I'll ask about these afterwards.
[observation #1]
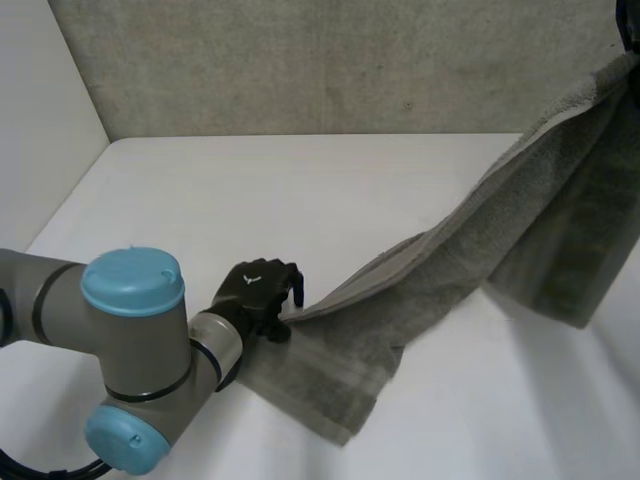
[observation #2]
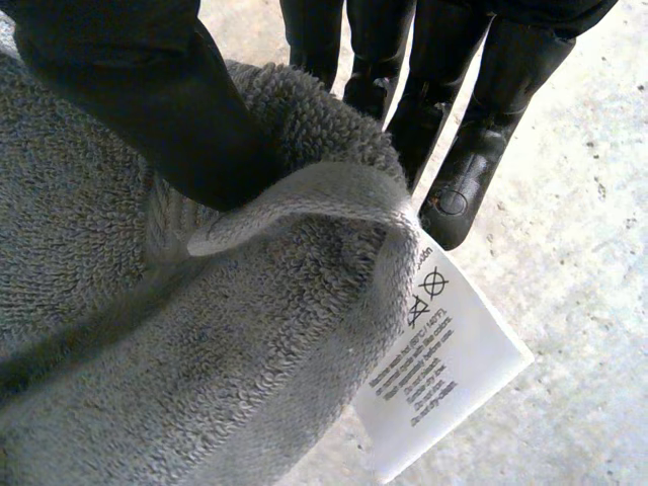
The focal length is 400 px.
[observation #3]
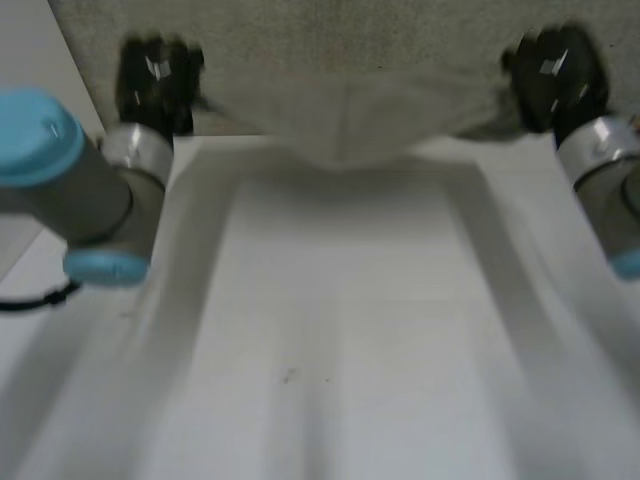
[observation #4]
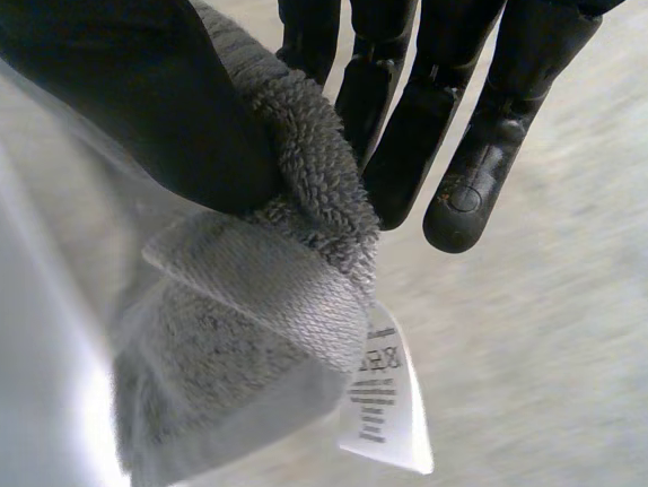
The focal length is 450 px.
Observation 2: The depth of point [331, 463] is 69.1 cm.
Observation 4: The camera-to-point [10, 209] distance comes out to 58.4 cm.
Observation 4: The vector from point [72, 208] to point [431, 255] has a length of 47.2 cm.
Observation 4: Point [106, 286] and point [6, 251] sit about 12.8 cm from each other.
